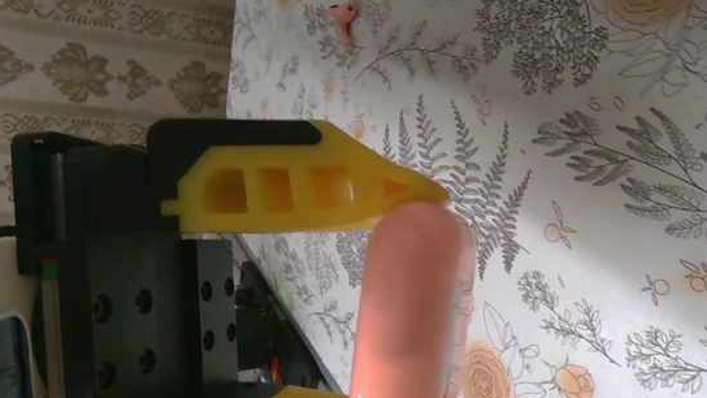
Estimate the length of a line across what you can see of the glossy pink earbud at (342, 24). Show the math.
Actual span ≈ 2.4 cm
Edge pixels: (342, 4), (342, 40)
Span in the image = 40 - 4 = 36 px
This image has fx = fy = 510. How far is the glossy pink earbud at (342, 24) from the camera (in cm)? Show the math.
Depth = focal length × actual span / span in the image = 510 × 2.4 / 36 = 34.0 cm
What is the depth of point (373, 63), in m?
0.34
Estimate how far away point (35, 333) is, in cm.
12.4
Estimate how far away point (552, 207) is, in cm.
22.1
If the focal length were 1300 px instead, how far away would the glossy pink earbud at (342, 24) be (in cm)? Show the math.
Depth = focal length × actual span / span in the image = 1300 × 2.4 / 36 = 86.7 cm
